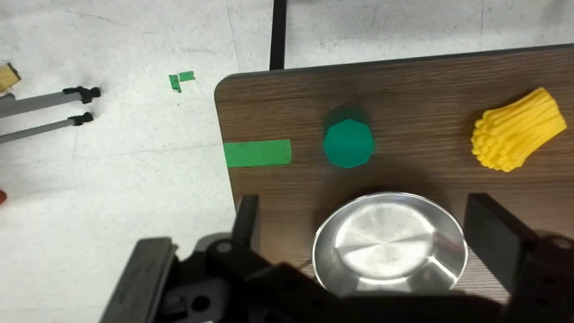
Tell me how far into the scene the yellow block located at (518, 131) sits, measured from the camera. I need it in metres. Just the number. 0.278
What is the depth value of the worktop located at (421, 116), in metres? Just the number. 0.313
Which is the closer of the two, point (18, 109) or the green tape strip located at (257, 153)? green tape strip located at (257, 153)
